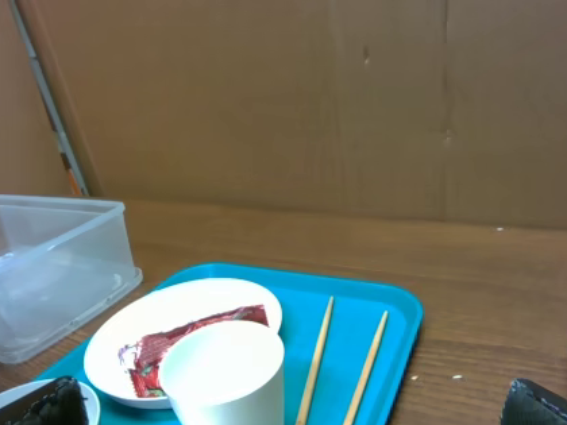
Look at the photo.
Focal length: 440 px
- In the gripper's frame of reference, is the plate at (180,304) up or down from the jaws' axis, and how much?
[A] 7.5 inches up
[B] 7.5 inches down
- [B]
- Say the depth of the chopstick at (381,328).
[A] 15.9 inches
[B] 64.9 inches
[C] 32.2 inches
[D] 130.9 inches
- [A]
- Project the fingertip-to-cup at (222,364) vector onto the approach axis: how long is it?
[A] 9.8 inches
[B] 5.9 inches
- [B]
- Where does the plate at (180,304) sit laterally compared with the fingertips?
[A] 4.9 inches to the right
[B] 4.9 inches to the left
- [B]
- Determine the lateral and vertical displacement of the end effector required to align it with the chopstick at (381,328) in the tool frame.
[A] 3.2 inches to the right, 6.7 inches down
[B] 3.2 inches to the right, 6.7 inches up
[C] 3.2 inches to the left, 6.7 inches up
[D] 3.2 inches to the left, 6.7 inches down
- [A]
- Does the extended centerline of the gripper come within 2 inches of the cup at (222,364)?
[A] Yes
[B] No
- [B]
